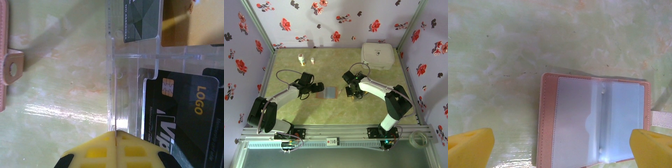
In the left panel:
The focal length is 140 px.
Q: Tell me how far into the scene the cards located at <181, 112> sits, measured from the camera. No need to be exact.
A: ~8 centimeters
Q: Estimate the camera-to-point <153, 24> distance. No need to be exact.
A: ~8 centimeters
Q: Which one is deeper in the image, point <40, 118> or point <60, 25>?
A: point <40, 118>
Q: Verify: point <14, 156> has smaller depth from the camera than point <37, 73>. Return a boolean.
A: false
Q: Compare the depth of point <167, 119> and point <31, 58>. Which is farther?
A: point <31, 58>
